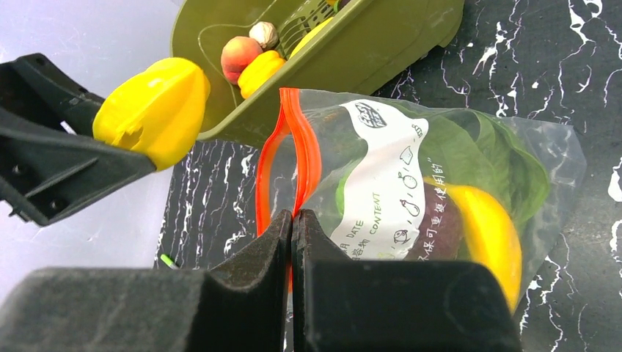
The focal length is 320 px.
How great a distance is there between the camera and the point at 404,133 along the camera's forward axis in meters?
0.191

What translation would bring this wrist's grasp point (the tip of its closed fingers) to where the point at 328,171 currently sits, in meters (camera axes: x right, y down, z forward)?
(0.017, -0.021, 0.008)

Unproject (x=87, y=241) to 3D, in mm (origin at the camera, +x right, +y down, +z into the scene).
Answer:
(-459, 128, 646)

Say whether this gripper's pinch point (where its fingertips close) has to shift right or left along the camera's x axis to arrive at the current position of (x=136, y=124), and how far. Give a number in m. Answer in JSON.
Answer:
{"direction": "left", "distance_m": 0.100}

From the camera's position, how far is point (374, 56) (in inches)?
14.22

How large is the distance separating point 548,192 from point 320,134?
259mm

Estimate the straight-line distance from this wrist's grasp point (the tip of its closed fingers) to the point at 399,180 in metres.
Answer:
0.067

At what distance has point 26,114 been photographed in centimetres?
22.3

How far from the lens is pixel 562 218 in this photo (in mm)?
292

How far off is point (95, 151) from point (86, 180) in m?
0.025

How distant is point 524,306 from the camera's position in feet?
0.974

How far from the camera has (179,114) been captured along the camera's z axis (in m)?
0.201

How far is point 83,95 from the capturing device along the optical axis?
0.241 metres

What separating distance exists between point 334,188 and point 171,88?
119 millimetres

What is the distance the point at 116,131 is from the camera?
200 mm

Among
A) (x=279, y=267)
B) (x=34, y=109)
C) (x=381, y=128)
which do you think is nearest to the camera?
(x=279, y=267)

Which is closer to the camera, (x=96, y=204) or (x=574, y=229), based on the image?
(x=574, y=229)

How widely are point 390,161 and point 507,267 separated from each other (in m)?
0.132

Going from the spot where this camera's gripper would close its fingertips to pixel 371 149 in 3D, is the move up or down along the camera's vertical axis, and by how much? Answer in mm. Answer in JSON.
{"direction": "up", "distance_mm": 33}

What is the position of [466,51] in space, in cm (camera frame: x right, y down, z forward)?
(18.6, -15.3, 37.8)

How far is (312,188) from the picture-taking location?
147 mm

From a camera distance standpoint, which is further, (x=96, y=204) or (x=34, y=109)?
(x=96, y=204)

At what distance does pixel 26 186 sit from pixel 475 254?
0.991 feet

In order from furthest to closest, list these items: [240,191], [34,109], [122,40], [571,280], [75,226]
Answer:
1. [122,40]
2. [75,226]
3. [240,191]
4. [571,280]
5. [34,109]

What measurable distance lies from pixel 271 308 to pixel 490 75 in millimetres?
382

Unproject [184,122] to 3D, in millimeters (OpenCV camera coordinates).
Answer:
(-82, -37, 205)

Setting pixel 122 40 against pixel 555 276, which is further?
pixel 122 40
